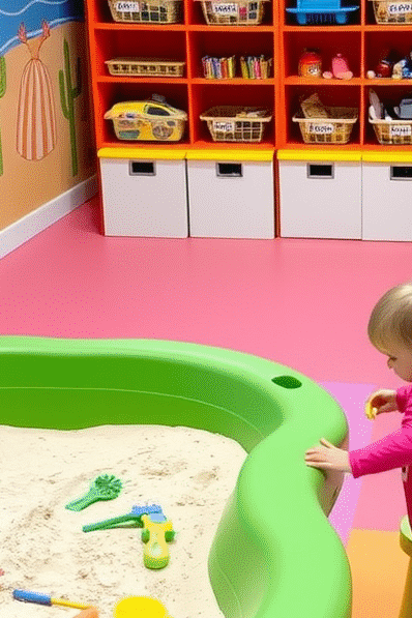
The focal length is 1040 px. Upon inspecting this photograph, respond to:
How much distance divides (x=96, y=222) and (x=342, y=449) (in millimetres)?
4599

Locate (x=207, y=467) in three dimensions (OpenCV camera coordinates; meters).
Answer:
(0.01, 0.37, 2.49)

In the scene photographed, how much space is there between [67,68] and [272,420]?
4.78m

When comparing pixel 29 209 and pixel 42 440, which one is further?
pixel 29 209

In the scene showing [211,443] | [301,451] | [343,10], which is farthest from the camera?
[343,10]

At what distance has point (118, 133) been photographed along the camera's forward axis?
6.42 m

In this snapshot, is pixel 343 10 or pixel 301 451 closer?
pixel 301 451

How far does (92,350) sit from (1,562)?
2.50 feet

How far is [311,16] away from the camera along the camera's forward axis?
6.03 meters

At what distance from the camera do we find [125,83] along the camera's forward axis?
674 cm

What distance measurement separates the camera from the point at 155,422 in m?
2.78

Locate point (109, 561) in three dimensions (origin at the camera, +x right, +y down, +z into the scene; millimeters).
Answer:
(-190, 504, 2174)

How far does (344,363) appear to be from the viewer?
13.9 feet

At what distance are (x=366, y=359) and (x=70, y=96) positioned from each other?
3337mm

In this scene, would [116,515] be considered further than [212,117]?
No

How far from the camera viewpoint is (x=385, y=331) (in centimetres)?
208

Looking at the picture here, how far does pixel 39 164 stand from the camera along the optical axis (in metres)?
6.36

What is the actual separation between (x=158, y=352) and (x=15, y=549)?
0.69 meters

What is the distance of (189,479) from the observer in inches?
96.1

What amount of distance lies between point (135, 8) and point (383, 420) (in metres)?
3.46

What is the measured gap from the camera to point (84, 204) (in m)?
7.12

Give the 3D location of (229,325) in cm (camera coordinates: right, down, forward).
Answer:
(11, 7, 471)

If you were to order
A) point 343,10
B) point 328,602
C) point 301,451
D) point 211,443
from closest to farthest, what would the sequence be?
point 328,602
point 301,451
point 211,443
point 343,10
